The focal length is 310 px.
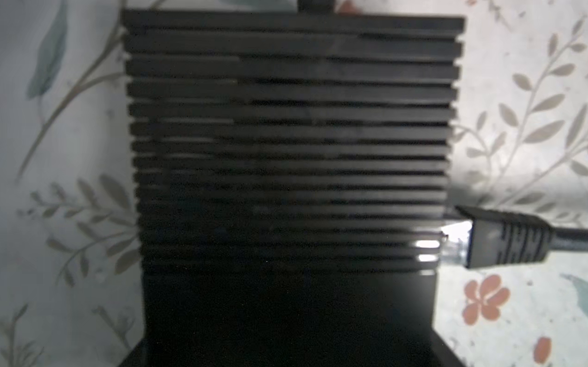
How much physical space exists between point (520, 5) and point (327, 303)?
3.64 inches

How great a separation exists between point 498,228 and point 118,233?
10.3cm

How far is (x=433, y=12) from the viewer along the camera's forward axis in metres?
0.084

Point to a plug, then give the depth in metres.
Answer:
[498, 243], 0.080 metres

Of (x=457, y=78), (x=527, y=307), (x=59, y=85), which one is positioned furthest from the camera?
(x=527, y=307)

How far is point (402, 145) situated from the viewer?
64mm

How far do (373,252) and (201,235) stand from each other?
3.7cm

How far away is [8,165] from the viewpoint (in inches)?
3.40

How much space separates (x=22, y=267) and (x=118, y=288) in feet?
0.091

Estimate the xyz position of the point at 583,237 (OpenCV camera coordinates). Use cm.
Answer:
(7.8, 1.3, 8.7)

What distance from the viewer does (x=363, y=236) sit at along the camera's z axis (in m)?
0.068

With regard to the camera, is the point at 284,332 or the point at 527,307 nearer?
the point at 284,332

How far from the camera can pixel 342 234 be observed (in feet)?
0.223

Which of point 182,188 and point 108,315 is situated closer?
point 182,188

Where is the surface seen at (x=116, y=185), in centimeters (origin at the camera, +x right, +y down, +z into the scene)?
(-5.1, 0.0, 9.0)

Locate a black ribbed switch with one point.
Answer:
(286, 140)

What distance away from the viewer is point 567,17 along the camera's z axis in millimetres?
87

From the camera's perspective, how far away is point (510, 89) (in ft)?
0.298

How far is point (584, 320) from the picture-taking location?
0.112m
